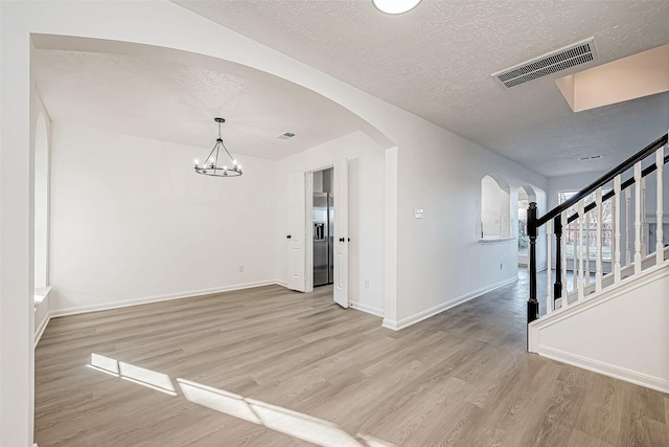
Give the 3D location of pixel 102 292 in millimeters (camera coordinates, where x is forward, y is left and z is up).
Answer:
(4148, 3437, -1024)

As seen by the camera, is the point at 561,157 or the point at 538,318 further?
the point at 561,157

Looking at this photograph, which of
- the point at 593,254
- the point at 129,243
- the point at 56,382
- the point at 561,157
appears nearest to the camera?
the point at 56,382

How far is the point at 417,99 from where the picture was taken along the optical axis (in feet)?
10.3

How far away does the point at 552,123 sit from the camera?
3752 mm

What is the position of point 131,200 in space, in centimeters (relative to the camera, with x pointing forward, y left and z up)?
(442, 322, 36)

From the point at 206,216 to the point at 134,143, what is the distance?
1567 millimetres

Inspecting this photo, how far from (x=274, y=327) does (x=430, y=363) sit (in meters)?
1.83

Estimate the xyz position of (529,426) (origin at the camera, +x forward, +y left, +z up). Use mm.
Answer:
(1741, -1215, -1264)

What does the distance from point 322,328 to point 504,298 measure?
3280mm

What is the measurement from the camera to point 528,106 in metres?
3.25

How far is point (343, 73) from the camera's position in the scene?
2600 mm

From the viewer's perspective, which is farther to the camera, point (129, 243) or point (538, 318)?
point (129, 243)

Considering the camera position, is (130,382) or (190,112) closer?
(130,382)

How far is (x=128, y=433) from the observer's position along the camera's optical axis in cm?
168

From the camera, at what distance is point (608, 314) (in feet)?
7.59

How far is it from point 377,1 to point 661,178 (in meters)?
2.56

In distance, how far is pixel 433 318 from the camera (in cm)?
374

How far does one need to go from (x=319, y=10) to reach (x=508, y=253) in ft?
19.6

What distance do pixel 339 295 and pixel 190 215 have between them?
2999mm

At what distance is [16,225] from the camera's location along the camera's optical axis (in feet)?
4.38

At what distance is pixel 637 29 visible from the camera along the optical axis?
200cm

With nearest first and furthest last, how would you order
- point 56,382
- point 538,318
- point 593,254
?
point 56,382, point 538,318, point 593,254
